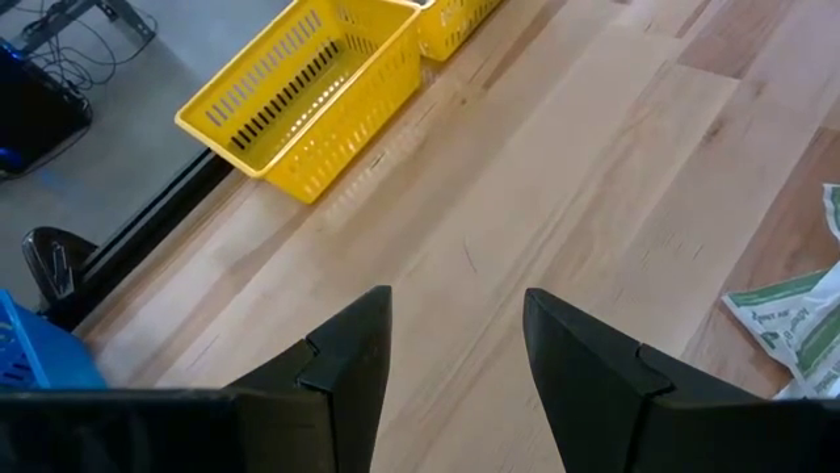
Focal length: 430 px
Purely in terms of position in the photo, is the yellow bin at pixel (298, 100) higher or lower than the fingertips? higher
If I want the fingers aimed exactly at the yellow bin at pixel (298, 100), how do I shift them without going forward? left: 4.4 in; up: 1.7 in
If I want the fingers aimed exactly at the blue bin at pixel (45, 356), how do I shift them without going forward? left: 8.2 in; down: 3.0 in
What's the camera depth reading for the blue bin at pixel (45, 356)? 8.6 in
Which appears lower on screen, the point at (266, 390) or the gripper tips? the point at (266, 390)
